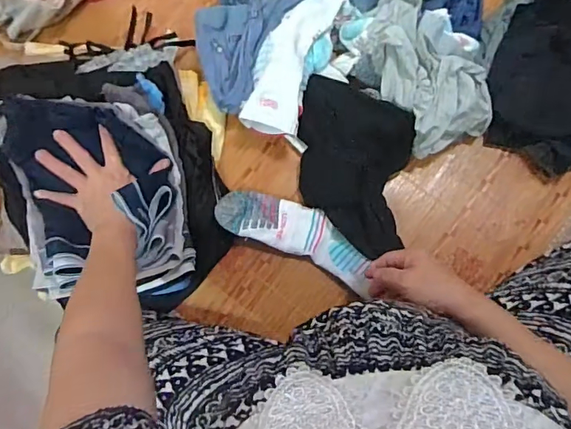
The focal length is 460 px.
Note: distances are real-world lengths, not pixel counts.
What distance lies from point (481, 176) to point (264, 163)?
1.085ft

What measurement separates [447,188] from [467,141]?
0.246 ft

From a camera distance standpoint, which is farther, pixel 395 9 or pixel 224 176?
pixel 224 176

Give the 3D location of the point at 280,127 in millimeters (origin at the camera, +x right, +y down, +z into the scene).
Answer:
(-7, -118, 643)

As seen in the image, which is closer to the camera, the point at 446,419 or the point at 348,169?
the point at 446,419

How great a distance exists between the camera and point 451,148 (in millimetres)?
711

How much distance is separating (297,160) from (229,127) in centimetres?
11.6

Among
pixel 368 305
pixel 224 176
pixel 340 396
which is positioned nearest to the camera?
pixel 340 396

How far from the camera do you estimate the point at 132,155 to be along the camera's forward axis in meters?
0.64

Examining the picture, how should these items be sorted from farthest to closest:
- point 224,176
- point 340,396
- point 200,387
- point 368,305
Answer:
point 224,176 > point 200,387 > point 368,305 > point 340,396

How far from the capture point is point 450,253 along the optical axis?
681mm

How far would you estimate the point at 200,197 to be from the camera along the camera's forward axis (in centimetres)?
67.2

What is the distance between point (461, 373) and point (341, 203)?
0.39 m

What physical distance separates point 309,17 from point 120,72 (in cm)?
27.3

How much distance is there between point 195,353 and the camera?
0.59 meters

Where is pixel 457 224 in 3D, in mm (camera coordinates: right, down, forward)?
(258, 15, 686)

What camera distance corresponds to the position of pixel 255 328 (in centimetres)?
68.1

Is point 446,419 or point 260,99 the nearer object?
point 446,419

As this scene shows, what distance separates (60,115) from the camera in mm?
631

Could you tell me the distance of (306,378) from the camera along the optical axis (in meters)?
0.32

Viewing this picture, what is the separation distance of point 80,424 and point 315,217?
42.5 cm

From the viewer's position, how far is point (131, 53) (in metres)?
0.68

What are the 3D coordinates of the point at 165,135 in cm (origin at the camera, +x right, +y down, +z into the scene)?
(-16.5, -10.7, 65.0)
